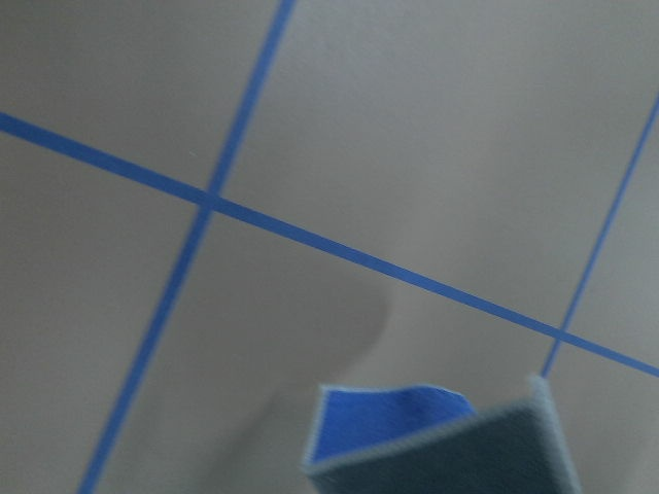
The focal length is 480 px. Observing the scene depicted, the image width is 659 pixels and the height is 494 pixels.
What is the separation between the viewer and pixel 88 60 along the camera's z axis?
28.0 centimetres

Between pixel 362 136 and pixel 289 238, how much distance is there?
96 mm

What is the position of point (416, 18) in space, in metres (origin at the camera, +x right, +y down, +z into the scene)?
(0.066, -0.178, 0.367)

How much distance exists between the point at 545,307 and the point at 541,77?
0.731 ft

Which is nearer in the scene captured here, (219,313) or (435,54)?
(219,313)

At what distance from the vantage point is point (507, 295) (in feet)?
1.513

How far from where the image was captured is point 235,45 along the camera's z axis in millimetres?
314

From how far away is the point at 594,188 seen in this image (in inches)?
19.19

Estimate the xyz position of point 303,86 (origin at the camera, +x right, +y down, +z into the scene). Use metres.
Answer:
(-0.019, -0.115, 0.339)

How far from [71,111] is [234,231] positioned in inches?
4.80

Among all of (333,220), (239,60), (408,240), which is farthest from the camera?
(408,240)

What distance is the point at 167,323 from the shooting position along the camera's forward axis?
1.074 ft

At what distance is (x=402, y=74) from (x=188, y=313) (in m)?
0.239

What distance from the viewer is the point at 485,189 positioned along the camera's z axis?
426 mm

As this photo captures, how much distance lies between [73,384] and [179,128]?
0.179 meters

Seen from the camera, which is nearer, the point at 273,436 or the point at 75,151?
the point at 75,151

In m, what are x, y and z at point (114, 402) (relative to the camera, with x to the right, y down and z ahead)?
(-0.145, 0.103, 0.322)

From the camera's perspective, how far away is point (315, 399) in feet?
1.277

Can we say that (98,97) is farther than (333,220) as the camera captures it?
No

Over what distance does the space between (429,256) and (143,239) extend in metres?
0.231

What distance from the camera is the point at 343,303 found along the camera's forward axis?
0.384 meters

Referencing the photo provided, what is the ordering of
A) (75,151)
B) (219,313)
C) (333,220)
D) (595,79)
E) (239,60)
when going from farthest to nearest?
(595,79) > (333,220) > (219,313) > (239,60) > (75,151)

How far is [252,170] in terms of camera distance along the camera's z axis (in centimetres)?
33.4
